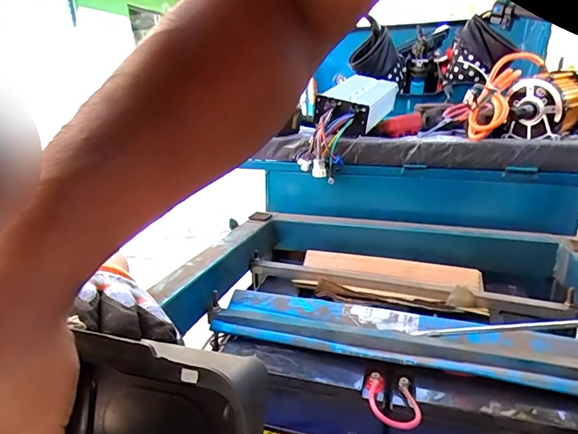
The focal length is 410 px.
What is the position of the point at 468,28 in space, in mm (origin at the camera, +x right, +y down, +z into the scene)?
(622, -652, 1423)

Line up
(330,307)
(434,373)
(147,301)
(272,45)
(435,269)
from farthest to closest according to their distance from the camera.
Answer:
(435,269)
(330,307)
(434,373)
(147,301)
(272,45)

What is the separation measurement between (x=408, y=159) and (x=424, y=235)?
0.163 metres

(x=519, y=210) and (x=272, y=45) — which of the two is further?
(x=519, y=210)

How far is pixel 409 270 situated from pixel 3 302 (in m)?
0.692

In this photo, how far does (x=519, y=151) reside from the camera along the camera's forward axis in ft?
2.602

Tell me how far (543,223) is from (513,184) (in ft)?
0.338

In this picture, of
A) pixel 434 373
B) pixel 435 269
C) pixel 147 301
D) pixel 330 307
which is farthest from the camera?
pixel 435 269

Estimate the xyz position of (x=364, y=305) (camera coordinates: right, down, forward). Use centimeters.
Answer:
(11.4, 13.5, 62.1)

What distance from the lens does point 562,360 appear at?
20.19 inches

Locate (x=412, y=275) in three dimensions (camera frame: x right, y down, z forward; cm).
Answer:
(22.4, 10.6, 74.3)

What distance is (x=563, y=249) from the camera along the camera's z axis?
0.720m

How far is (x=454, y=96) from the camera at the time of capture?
1.451 metres

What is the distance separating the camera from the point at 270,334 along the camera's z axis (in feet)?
1.915

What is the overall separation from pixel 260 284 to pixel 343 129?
1.206ft

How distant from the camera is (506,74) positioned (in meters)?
0.863

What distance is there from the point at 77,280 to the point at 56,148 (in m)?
0.057

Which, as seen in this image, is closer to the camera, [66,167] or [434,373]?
[66,167]

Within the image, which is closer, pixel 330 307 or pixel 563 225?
pixel 330 307

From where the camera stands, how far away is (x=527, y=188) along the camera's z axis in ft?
2.710

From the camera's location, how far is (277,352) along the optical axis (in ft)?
1.856

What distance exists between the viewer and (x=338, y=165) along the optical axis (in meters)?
0.877

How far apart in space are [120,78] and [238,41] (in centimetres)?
7.1
